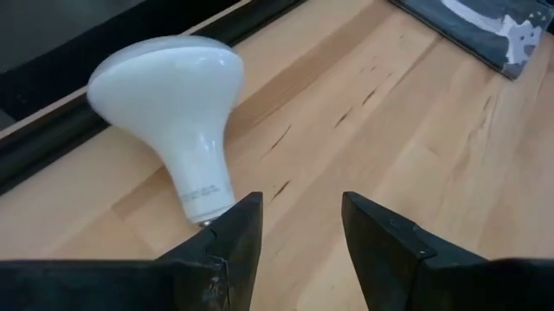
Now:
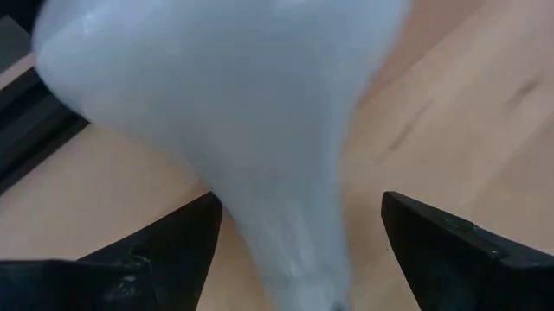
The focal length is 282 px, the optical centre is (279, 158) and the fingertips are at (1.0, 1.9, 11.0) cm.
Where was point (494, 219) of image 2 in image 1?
[326, 192]
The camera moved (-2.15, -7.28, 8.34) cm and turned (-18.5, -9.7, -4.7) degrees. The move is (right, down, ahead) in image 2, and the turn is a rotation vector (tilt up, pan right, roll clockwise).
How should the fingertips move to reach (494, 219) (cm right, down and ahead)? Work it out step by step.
Match in image 1: (326, 192)
Lens distortion: small
With the camera's turn undone = (326, 192) rotated by (18.5, 9.7, 4.7) degrees = (379, 105)
Disparity in x = 379 − 494 = -115 px
Pixels from centre = 379 − 279 = 100 px
Depth = (focal length × move right − pixels from centre × move ahead) ÷ disparity = (282 × (-2.15) − 100 × 8.34) ÷ (-115) = (-606.3 − 834) ÷ (-115) = -1440.3 ÷ (-115) = 12.5 cm
Right of the camera ≈ 9.7 cm
Down from the camera ≈ 2.8 cm
Offset = (right, down, depth) − fingertips = (9.7, 2.8, 12.5) − (1.0, 1.9, 11.0) = (8.7, 0.9, 1.5) cm
If I closed now, would that point be between the fingertips? no
